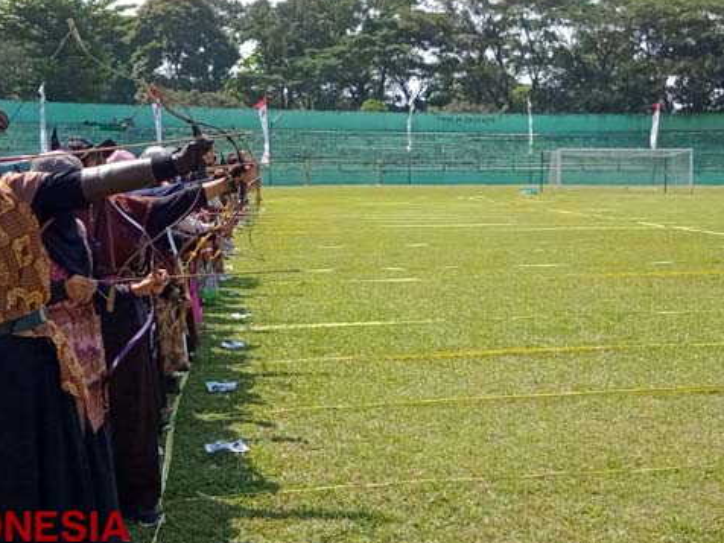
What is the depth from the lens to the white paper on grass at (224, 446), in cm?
608.2
